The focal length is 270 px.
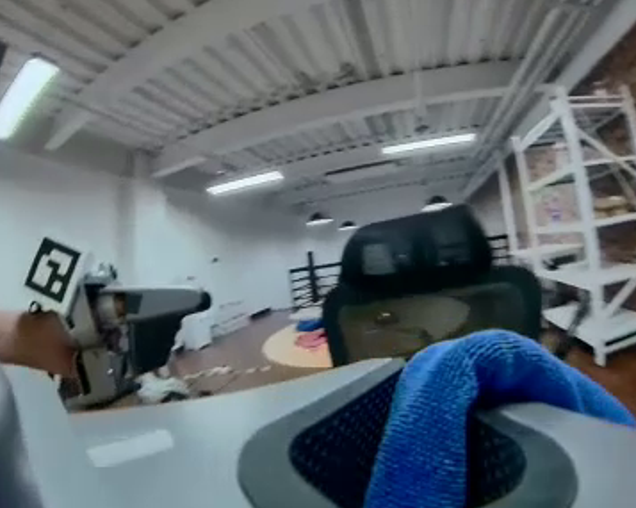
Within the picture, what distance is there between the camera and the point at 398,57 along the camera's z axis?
7.219 feet

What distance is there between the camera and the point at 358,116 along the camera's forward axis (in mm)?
2760

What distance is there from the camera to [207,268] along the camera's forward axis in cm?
508.2

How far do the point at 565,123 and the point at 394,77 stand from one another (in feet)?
6.280

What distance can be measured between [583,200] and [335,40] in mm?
2367

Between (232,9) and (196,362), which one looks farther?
(196,362)

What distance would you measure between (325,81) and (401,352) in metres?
2.933

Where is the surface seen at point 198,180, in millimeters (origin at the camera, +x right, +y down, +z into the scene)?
(-2238, -1278, 5007)

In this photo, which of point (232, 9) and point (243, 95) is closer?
point (232, 9)

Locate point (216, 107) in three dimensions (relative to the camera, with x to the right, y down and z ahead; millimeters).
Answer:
(-1278, -1646, 3018)

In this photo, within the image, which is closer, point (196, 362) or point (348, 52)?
point (348, 52)

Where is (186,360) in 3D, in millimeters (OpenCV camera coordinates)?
(-1851, 1432, 3698)

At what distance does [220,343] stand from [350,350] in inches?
169.73

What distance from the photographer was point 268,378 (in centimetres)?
268.9

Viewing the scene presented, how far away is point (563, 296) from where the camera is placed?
7.216 feet

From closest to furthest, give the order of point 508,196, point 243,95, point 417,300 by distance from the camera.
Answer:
1. point 417,300
2. point 243,95
3. point 508,196

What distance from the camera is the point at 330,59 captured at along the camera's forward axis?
2.270 m

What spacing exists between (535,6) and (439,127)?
2548mm

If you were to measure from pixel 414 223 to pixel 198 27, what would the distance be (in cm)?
207.7

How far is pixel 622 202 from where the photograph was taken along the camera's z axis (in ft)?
3.246

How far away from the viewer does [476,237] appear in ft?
1.406

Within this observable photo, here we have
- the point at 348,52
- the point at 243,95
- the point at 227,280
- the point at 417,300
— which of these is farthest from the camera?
the point at 227,280

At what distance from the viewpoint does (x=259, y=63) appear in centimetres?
229.3
